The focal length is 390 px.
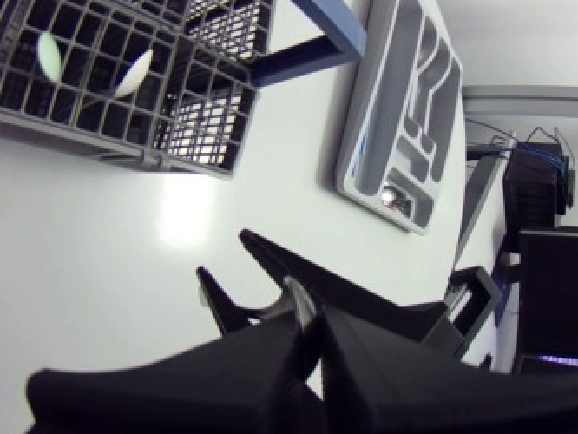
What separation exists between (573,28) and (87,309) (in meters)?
1.133

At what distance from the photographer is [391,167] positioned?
0.553 metres

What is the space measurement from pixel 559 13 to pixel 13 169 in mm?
1076

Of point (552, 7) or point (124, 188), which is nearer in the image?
point (124, 188)

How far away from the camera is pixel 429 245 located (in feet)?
2.553

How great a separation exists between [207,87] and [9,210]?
0.579ft

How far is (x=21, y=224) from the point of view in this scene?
249 mm

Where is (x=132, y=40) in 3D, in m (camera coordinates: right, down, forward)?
(-0.087, -0.096, 0.189)

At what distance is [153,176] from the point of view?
0.331m

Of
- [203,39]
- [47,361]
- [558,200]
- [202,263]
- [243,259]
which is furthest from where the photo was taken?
[558,200]

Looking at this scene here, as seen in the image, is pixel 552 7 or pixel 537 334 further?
pixel 537 334

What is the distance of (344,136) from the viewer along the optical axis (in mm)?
515

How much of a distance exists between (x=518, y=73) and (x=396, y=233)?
32.16 inches

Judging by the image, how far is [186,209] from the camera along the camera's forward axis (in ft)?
1.181

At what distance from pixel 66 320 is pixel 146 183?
0.137m

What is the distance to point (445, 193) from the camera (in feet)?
2.681

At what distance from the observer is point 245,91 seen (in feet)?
0.818

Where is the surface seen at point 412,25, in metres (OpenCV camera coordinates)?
(0.198, -0.315, 0.568)

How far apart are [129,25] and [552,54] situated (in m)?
1.147

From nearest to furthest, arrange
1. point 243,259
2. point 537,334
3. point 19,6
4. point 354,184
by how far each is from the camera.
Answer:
1. point 19,6
2. point 243,259
3. point 354,184
4. point 537,334

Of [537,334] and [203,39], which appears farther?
[537,334]

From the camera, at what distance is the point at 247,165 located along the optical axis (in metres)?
0.408

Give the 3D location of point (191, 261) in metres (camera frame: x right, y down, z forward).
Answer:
(-0.094, 0.042, 0.369)
